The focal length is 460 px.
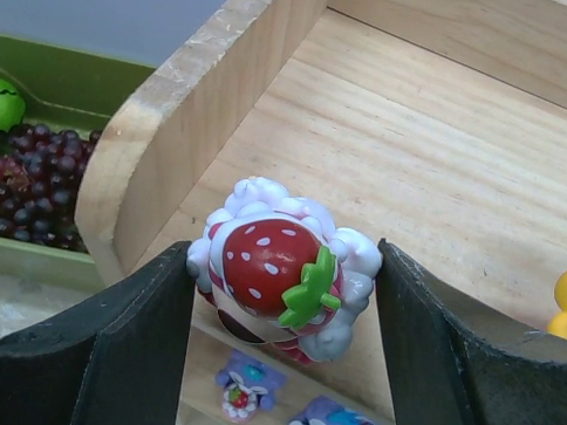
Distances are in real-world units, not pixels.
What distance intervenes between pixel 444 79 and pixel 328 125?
7.6 cm

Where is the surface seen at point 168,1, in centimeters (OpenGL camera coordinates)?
(-12.9, 23.6, -50.6)

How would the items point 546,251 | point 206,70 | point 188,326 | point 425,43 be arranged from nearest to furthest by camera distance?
point 188,326 < point 206,70 < point 546,251 < point 425,43

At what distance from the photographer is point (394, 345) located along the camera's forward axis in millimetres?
116

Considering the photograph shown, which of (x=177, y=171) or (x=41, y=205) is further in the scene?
(x=41, y=205)

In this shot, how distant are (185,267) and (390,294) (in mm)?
55

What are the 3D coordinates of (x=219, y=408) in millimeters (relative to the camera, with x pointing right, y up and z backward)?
(-46, -142, -341)

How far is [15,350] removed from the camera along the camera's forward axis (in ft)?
0.20

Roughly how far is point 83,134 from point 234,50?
580 mm

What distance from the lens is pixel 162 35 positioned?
54.6 centimetres

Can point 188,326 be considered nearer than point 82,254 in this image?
Yes

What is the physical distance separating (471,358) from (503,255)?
0.443 feet

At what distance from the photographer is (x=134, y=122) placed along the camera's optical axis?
137 millimetres

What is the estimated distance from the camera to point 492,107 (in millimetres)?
233

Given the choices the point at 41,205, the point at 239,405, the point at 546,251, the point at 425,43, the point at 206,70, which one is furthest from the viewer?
the point at 41,205

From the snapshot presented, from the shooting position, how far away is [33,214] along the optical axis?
54.2 cm

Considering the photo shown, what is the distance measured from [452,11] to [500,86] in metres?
0.05

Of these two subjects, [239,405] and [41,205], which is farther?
[41,205]

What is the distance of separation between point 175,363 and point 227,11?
0.407 feet

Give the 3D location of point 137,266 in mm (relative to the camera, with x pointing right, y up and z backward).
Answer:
(-52, -19, -167)

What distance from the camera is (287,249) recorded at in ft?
0.38

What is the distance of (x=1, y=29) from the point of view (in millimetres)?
584

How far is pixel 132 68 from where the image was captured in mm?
586
